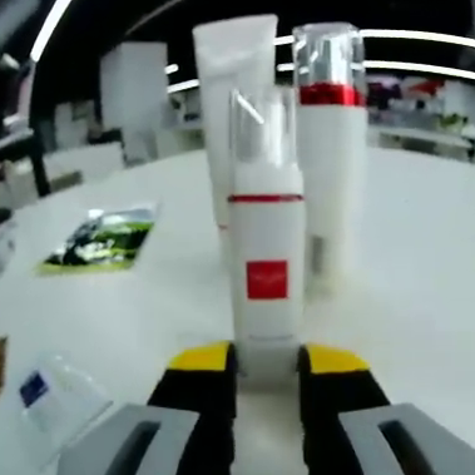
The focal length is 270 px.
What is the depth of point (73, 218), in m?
0.335
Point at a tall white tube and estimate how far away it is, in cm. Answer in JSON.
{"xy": [233, 48], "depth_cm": 14.8}
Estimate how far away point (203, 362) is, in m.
0.087
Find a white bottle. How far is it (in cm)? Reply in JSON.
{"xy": [267, 204], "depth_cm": 8.5}
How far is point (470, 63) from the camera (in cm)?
300.5
